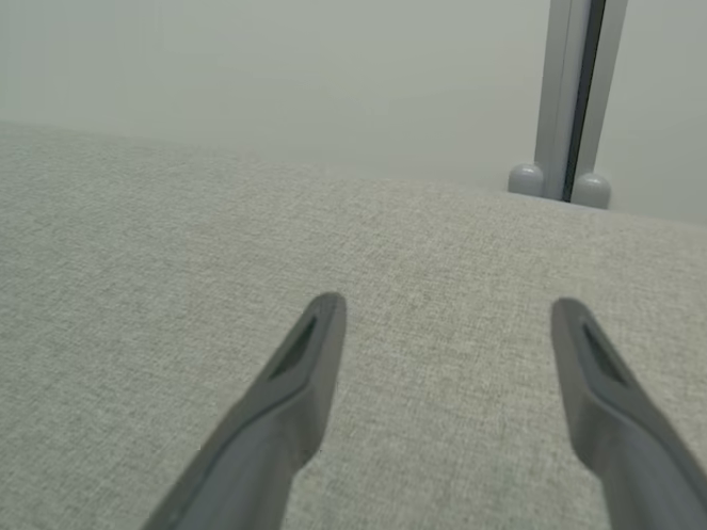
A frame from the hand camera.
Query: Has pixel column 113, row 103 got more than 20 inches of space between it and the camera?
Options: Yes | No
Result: Yes
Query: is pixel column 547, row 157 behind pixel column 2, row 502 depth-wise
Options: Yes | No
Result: Yes
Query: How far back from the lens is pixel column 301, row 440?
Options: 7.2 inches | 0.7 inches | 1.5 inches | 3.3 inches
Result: 3.3 inches
